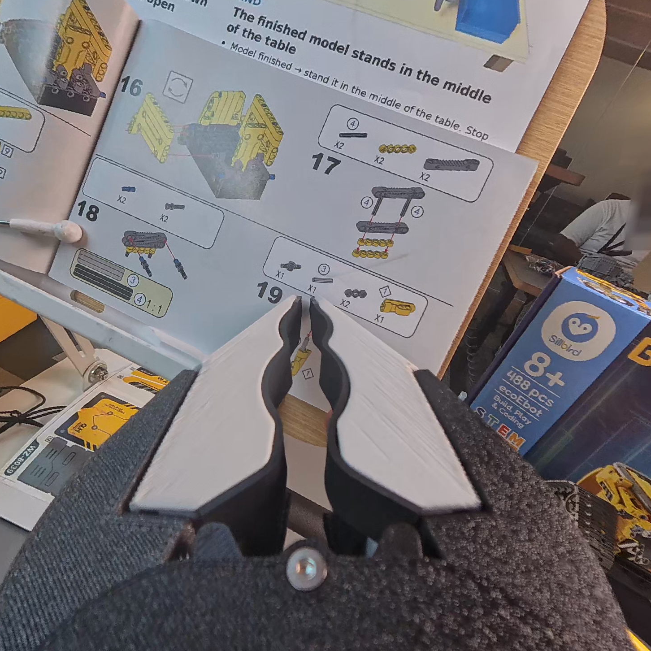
Does the camera see the point at column 253, row 510 from a shorter distance than the point at column 506, row 75? Yes or no?
Yes
Could you work out the distance between the point at column 253, row 510 and the point at column 506, row 75? Reply in plain English.
distance from the point at column 253, row 510 to the point at column 506, row 75 is roughly 17.9 centimetres
What distance separates the point at column 247, row 168 from the point at column 270, row 532? Reply in plain English.
As the crow flies, the point at column 247, row 168 to the point at column 270, row 532 is 24.7 centimetres.
which one closer to camera, the point at column 1, row 10 or the point at column 270, row 532? Reply in plain English.
Between the point at column 270, row 532 and the point at column 1, row 10, the nearer to the camera turns out to be the point at column 1, row 10.
